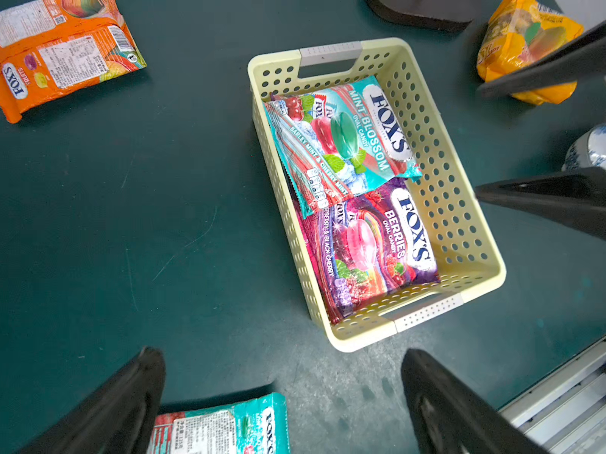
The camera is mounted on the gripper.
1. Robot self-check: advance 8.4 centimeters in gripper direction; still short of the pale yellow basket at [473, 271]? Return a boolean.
True
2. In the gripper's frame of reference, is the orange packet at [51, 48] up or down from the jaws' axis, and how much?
12.2 centimeters up
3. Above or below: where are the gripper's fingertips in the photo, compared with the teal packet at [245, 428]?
Above
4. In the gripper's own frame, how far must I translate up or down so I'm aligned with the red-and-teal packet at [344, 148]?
2.5 centimeters up
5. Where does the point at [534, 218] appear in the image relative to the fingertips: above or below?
Above
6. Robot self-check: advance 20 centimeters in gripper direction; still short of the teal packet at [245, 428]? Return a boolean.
False
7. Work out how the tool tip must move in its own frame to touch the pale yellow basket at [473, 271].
21.8 centimeters right, then 9.4 centimeters down, then 17.3 centimeters forward
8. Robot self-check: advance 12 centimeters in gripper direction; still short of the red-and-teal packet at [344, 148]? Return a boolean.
True
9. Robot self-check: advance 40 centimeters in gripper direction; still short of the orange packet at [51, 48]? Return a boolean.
False
